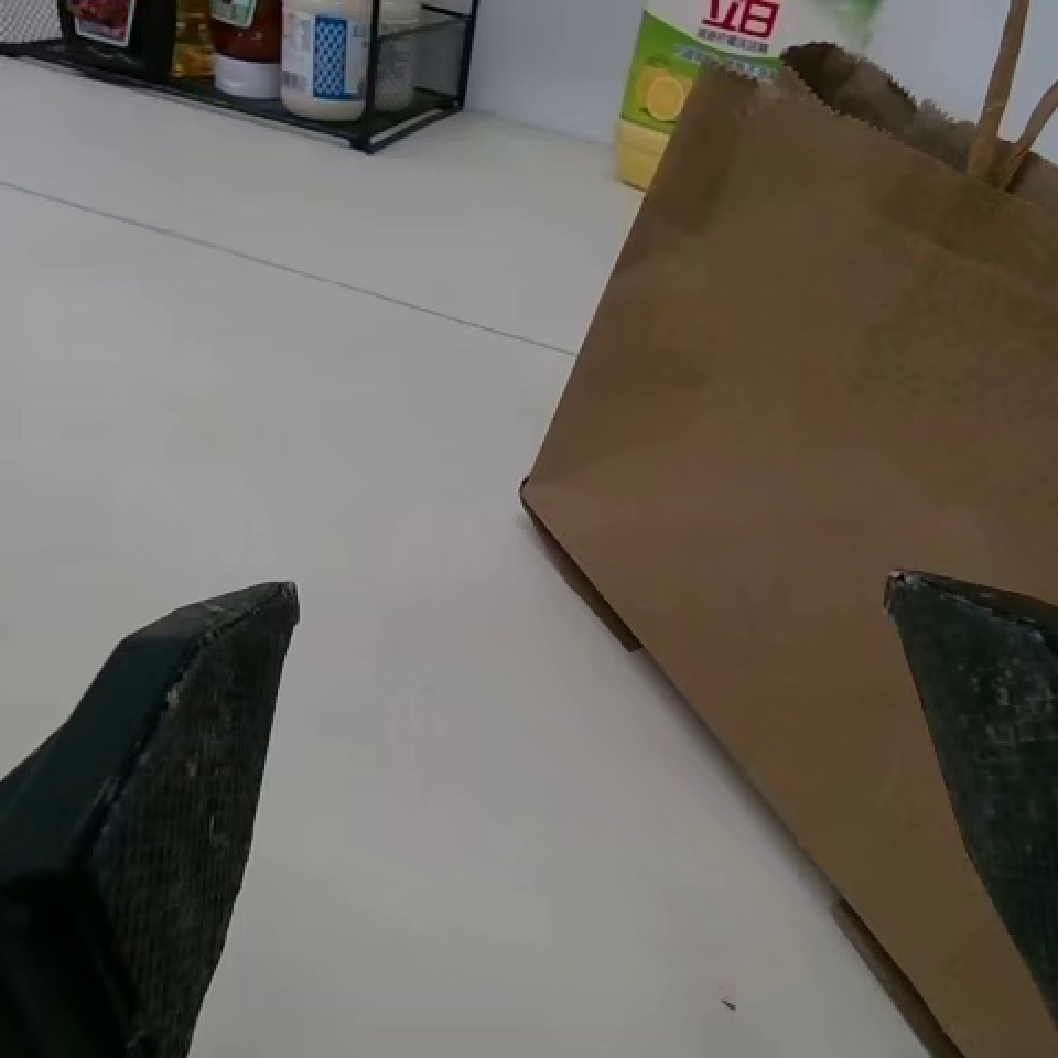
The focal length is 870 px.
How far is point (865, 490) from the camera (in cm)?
16.4
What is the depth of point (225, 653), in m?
0.082
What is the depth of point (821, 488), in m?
0.172
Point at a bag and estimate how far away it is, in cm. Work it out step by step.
Pixel: (871, 362)
Edges: (871, 67), (871, 929)
Span in pixels = 929 − 67 = 862 px
Actual span ≈ 17.1 cm
Distance from the camera = focal length × actual span ÷ span in pixels = 870 × 17.1 ÷ 862 = 17.3 cm
